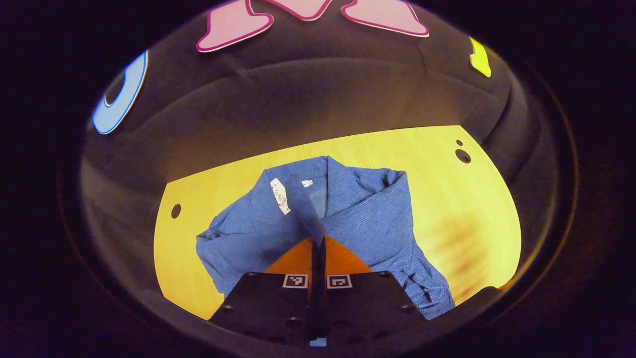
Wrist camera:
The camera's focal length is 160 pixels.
**How far off is pixel x=288, y=112 from whoever took this picture? No need to be exact. Tell me briefly.**
Close to 0.26 m.

**Taking 0.56 m as the threshold, is pixel x=298, y=166 beyond it from the camera? Yes or no?**
No.

**How far back from the lens is pixel x=227, y=226? No need to be exact. Tell me briefly.**
Estimated at 0.26 m.

